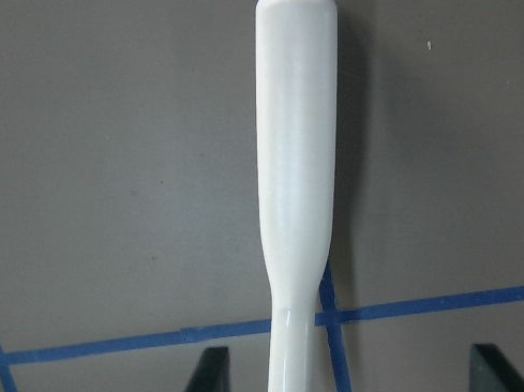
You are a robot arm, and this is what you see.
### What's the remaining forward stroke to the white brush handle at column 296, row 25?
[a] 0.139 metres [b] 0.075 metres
b

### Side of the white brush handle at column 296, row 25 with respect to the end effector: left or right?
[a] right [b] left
b

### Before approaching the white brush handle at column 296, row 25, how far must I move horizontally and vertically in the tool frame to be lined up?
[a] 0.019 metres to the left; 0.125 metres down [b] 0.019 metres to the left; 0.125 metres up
b

